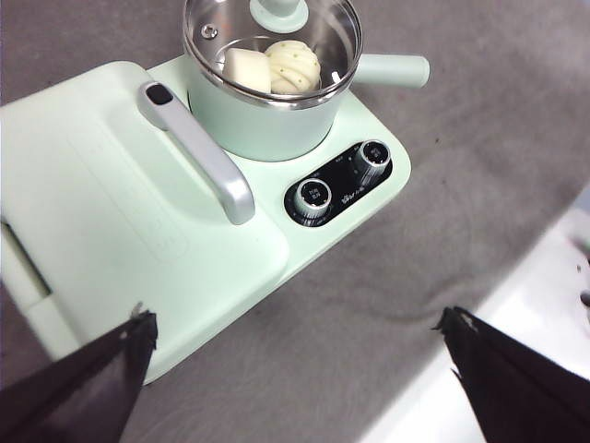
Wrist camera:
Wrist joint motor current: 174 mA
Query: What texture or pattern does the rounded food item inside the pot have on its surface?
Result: Twisted, swirled ridges.
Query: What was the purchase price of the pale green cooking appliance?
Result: The price cannot be determined from the photo.
Query: What is the true 3D distance from the flat griddle lid at <112, 212> to the curved chrome handle at <198, 152>? In cm, please.
Result: 8.2
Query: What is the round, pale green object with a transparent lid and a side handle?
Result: A small cooking pot.
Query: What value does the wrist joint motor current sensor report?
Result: 174 mA.
